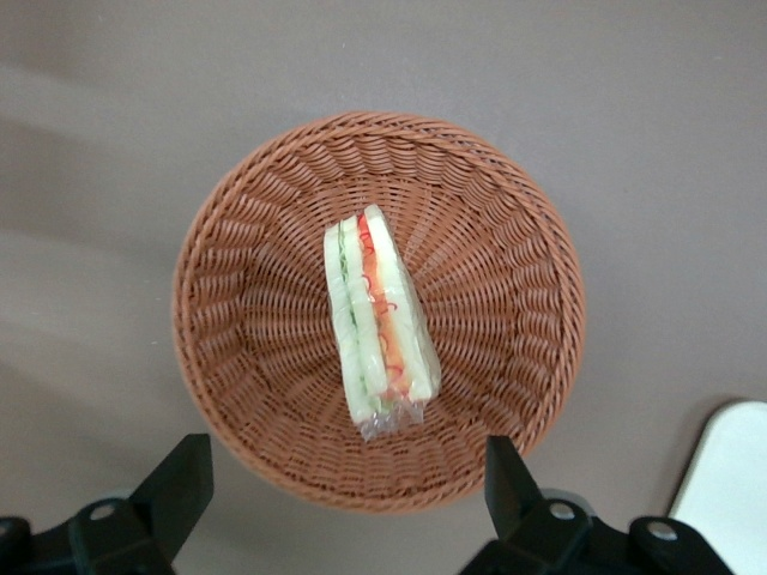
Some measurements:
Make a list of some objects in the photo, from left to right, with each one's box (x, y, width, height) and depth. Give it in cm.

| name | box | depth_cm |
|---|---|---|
| brown wicker basket | [174, 113, 411, 400] | 36.0 |
| wrapped sandwich | [324, 205, 117, 235] | 26.8 |
| white plastic object | [670, 401, 97, 174] | 39.9 |

